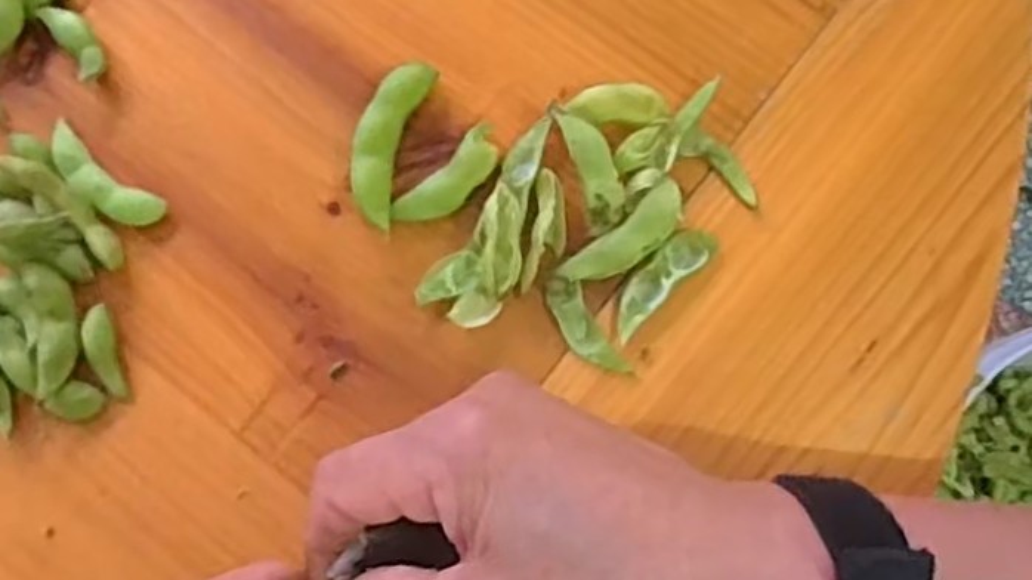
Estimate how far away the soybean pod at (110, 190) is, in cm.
34.2
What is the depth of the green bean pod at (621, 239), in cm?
33.2
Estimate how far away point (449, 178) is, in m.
0.33
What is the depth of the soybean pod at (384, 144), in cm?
34.1
